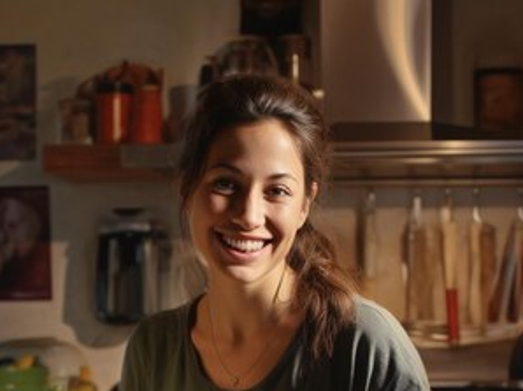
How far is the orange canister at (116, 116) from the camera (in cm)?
386.1
